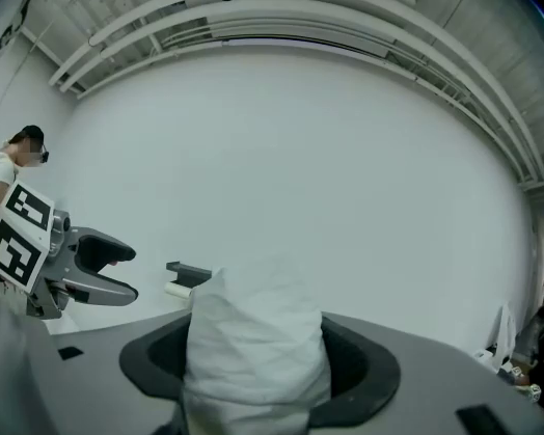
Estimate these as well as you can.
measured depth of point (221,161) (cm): 60.1
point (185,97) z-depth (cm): 67.7
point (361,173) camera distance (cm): 61.7
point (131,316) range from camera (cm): 47.9
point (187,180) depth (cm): 58.3
